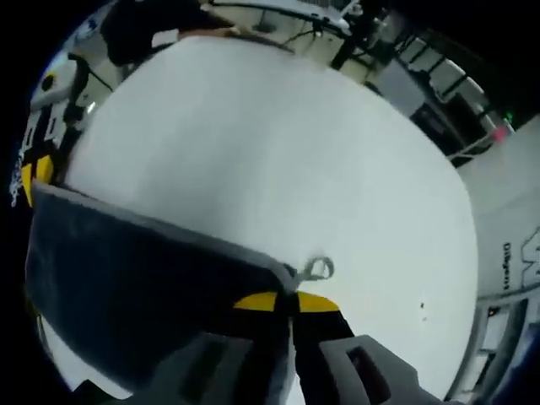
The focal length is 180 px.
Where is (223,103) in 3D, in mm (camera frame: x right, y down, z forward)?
(-77, -141, 197)

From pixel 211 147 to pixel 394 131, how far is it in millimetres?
375

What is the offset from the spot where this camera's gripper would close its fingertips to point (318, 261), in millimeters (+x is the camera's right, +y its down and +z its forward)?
(26, -4, 44)

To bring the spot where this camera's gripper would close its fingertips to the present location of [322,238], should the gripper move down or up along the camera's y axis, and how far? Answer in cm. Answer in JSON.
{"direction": "up", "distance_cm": 2.6}

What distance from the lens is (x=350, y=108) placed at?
28.1 centimetres

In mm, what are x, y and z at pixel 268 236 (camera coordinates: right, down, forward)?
(-12, 24, 164)

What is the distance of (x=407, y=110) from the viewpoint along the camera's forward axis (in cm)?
139.6

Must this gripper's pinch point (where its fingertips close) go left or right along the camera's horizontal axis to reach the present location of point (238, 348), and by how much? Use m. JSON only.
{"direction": "left", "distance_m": 0.028}

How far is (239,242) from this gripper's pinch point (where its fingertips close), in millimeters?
62

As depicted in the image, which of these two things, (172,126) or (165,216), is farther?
(172,126)

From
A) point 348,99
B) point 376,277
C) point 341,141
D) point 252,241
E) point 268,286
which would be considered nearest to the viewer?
point 268,286

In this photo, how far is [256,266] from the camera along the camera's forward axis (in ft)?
0.409

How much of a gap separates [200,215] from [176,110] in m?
0.146

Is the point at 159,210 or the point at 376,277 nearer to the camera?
the point at 159,210

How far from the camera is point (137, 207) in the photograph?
13.1 cm

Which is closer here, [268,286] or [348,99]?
[268,286]

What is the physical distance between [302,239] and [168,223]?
12.9 centimetres

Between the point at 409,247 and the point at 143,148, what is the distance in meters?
0.382

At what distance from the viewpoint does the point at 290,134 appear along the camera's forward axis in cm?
21.1

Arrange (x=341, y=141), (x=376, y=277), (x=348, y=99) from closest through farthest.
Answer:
(x=376, y=277) < (x=341, y=141) < (x=348, y=99)

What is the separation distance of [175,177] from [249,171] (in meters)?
0.076

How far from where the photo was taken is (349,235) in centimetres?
19.2

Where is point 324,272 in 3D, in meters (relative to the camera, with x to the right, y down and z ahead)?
(0.043, 0.063, 0.170)

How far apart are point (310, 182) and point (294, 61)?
31.4 centimetres

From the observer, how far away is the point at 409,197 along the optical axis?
25.7cm

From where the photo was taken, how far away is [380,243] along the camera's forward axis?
0.669 feet

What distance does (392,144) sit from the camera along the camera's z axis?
0.955 ft
